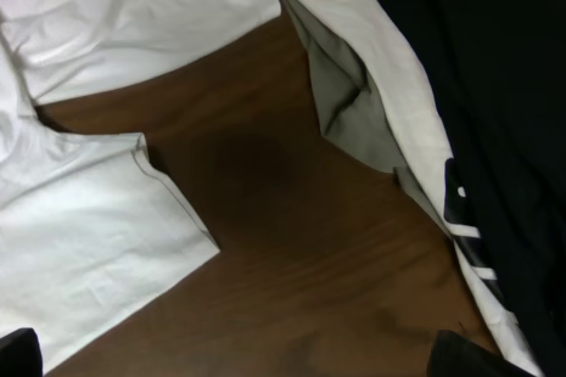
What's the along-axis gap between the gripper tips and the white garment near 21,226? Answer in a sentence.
Depth-wise, along the approach, the white garment near 21,226 lies in front of the fingers by 20.7 cm.
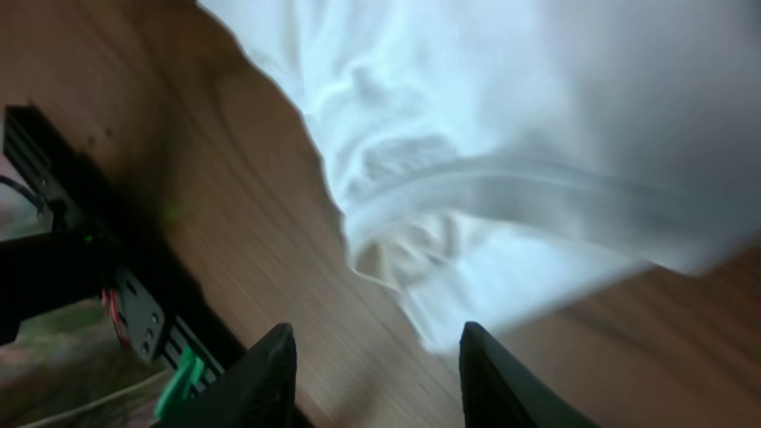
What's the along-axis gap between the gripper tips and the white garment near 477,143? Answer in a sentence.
Depth-wise, along the approach, the white garment near 477,143 lies in front of the fingers by 9.6 cm.
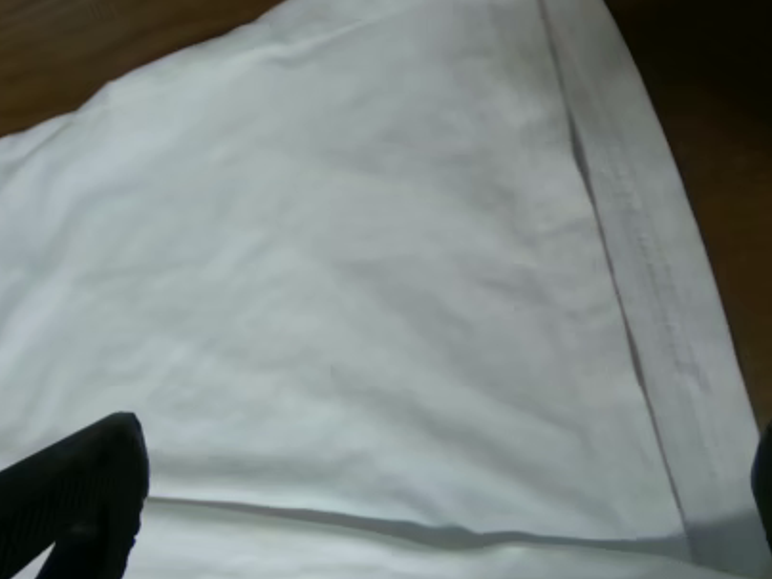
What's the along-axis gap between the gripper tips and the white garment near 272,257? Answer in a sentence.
Depth-wise, along the approach, the white garment near 272,257 lies in front of the fingers by 15.4 cm.
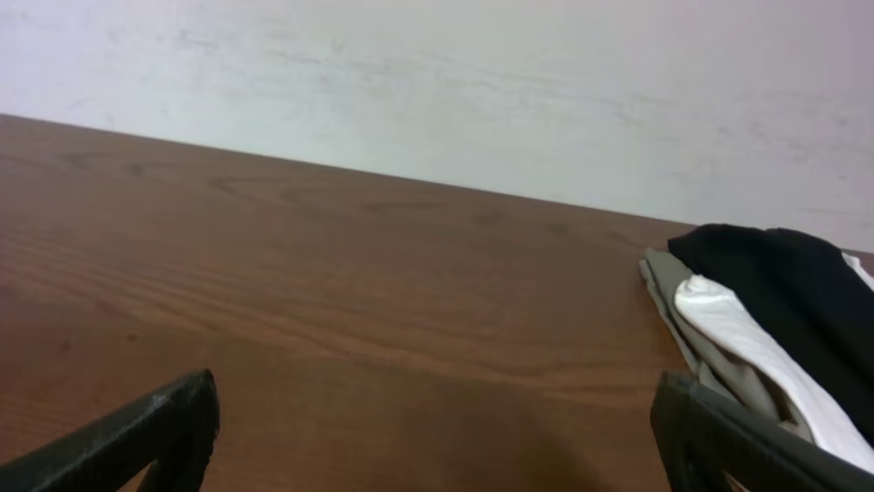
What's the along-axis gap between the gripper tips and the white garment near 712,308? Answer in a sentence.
Depth-wise, along the approach, the white garment near 712,308 lies in front of the fingers by 24.7 cm.
